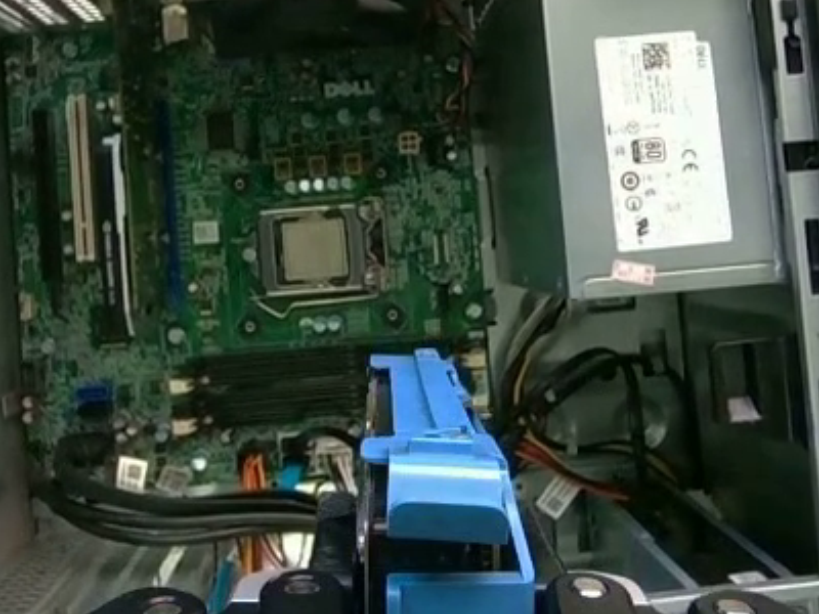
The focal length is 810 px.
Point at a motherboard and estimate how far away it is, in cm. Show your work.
Pixel: (246, 220)
Opposite edges: (16, 250), (478, 225)
Apparent size = √((478 - 16)² + (250 - 225)²) = 463 px
True size ≈ 24.2 cm
Distance = focal length × true size / apparent size = 810 × 24.2 / 463 = 42.3 cm
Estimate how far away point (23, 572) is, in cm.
37.1
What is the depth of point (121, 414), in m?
0.42
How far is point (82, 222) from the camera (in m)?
0.41
